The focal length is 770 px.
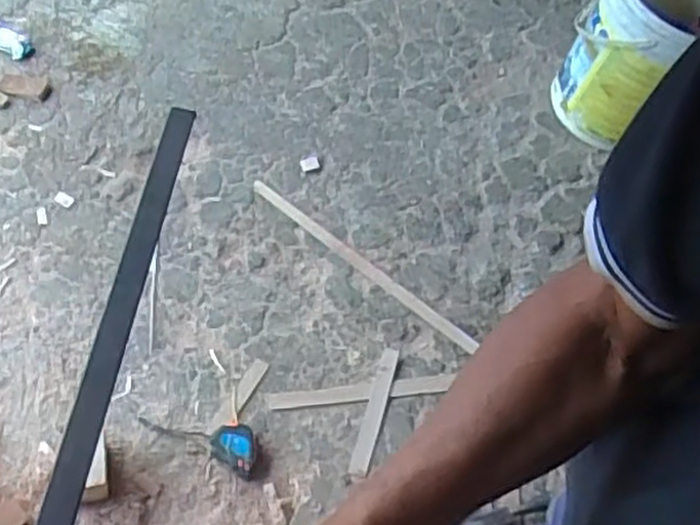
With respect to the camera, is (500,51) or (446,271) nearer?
(446,271)

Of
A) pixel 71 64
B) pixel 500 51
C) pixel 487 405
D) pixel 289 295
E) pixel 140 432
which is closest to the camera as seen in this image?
pixel 487 405

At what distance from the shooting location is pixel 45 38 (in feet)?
5.346

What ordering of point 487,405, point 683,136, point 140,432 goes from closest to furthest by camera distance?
point 683,136, point 487,405, point 140,432

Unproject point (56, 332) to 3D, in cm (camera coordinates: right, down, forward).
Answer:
(-52.5, 12.6, 134.2)

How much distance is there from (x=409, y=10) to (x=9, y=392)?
4.054 ft

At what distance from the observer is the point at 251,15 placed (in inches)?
69.48

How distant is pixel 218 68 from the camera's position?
5.487 ft

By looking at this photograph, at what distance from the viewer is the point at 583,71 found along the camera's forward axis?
1.598 meters

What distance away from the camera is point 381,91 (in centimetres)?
170.7

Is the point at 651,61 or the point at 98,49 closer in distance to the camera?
the point at 651,61

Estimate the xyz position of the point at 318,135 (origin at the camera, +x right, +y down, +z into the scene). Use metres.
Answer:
(-0.068, -0.270, 1.625)

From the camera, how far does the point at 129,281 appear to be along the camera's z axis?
66.4cm

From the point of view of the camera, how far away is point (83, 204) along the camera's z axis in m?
1.466

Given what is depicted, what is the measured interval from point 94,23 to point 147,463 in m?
1.001

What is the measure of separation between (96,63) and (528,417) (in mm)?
1451

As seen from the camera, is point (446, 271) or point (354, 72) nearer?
point (446, 271)

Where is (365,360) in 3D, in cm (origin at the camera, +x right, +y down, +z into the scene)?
(2.6, 17.5, 140.1)

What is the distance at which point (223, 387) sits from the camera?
1339 millimetres

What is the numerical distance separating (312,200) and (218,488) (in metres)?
0.585

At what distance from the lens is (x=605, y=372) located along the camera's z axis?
46.2 cm

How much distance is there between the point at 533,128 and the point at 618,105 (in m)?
0.194

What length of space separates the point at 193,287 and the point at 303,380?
0.890 feet
